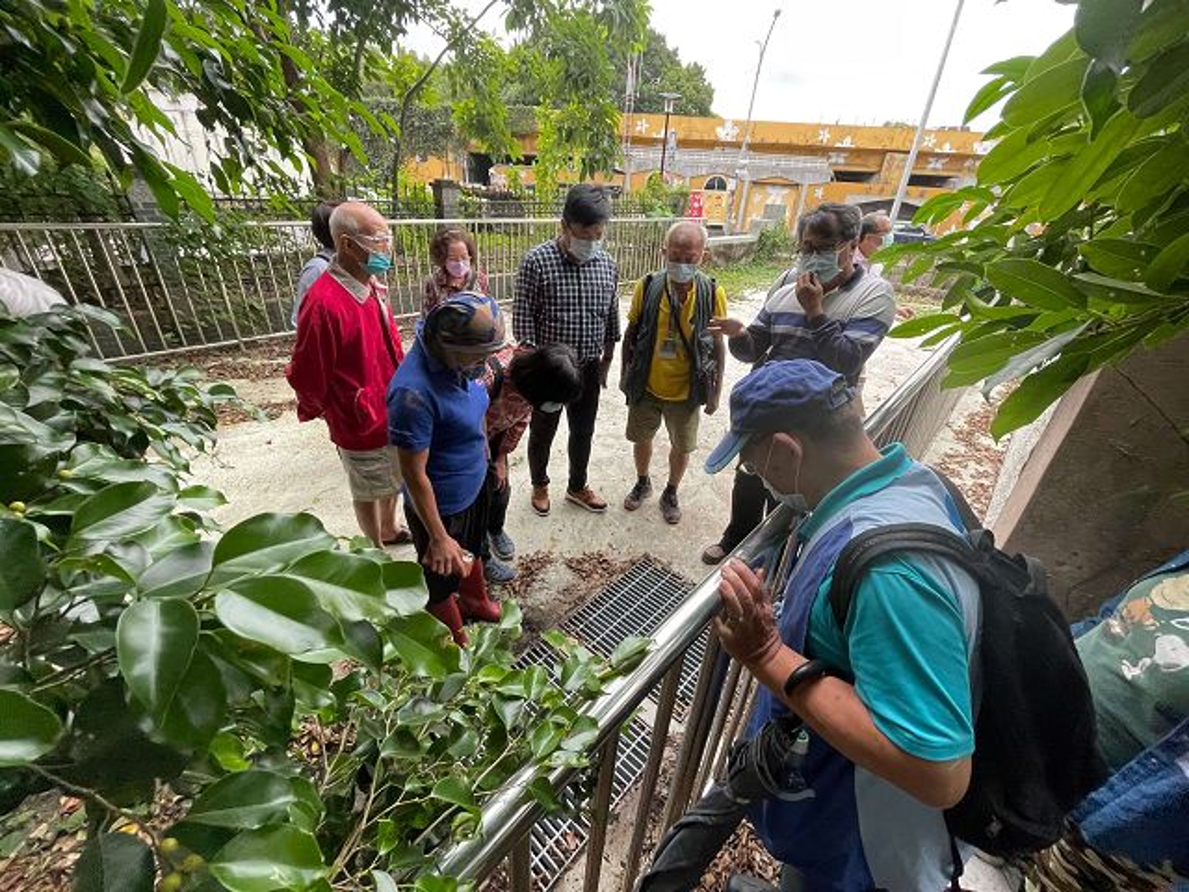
Query: does the camera sit more than 2.3 m from the man in plaid shirt at [573, 320]
Result: yes
Query: Give an estimate of the distance between the white-haired man at [353, 365] and the man in plaid shirt at [573, 320]. Give it in m. Roughly is fine. Number only.
Result: 1.2
Query: Please determine whether the white-haired man at [353, 365] is closer to the camera than point [939, 677].
Result: no
Query: Point [41, 248]: less than 8.1 m from camera?
Result: yes
